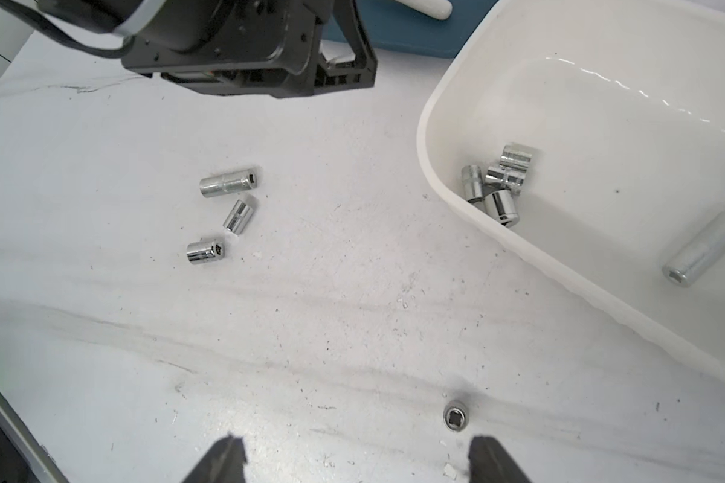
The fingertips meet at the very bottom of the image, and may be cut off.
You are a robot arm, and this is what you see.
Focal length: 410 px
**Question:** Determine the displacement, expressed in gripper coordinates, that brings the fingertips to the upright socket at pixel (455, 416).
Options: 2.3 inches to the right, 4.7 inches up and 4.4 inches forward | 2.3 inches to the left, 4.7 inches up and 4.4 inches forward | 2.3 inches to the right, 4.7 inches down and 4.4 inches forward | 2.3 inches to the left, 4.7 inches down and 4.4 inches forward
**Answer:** 2.3 inches to the right, 4.7 inches down and 4.4 inches forward

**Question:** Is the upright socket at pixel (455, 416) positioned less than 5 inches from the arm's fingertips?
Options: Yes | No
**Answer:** No

